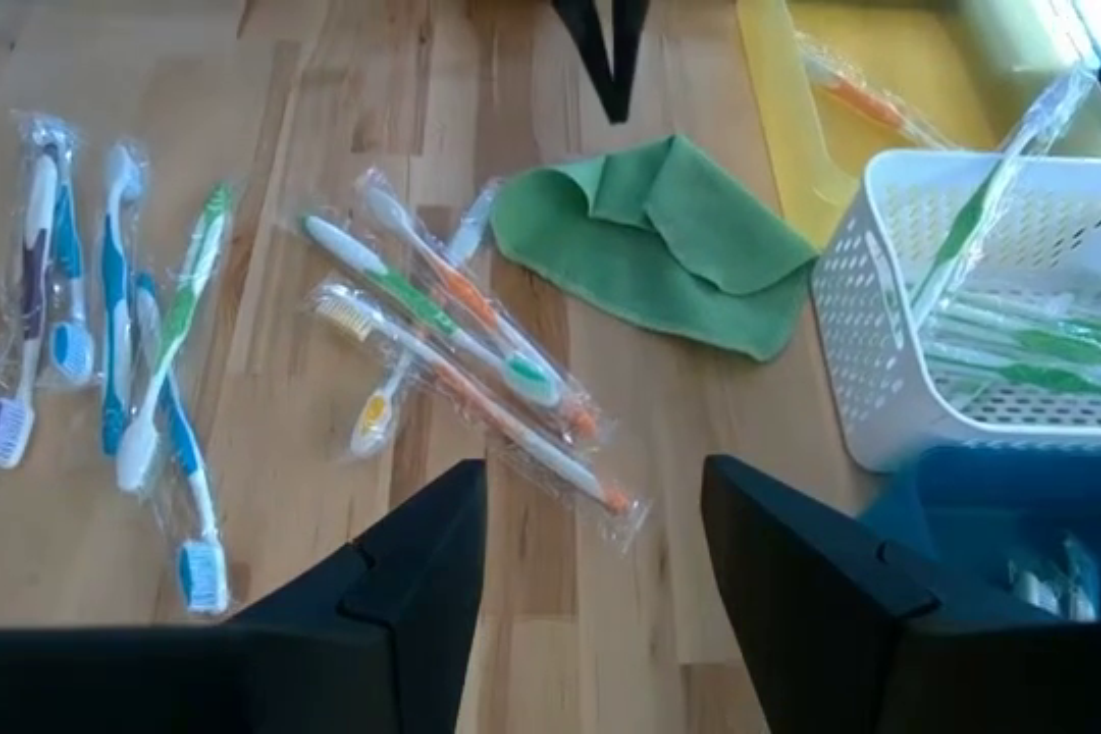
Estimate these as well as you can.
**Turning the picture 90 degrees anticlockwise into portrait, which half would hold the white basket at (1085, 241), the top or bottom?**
Top.

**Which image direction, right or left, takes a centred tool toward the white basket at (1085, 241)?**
Right.

